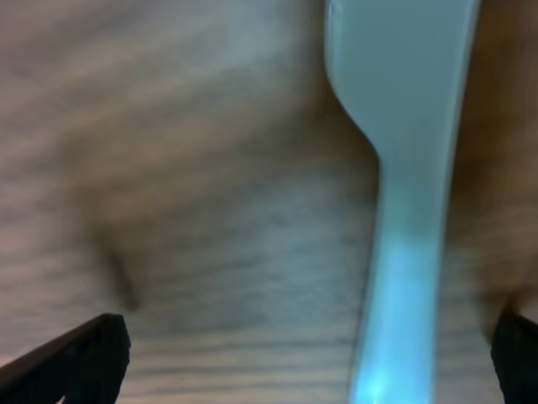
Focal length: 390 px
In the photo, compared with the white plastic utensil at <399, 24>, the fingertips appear lower.
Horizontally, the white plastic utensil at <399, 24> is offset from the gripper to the right.
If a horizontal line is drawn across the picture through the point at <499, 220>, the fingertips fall below it.
